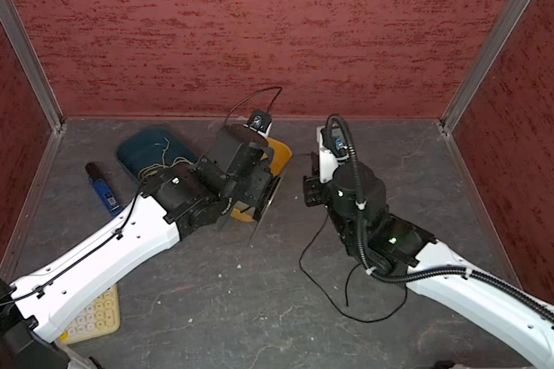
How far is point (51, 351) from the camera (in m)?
0.430
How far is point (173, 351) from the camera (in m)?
0.831
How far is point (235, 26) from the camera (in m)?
1.019
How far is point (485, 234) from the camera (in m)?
1.019
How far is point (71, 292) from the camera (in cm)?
43.0
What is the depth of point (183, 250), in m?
0.971
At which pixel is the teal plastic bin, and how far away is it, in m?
(146, 150), 1.149 m
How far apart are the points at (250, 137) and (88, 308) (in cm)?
56.5
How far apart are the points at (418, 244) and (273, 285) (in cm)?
43.8
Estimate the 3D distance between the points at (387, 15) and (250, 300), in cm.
74.1
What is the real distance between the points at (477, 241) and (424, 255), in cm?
57.8
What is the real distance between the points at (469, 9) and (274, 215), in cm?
68.5
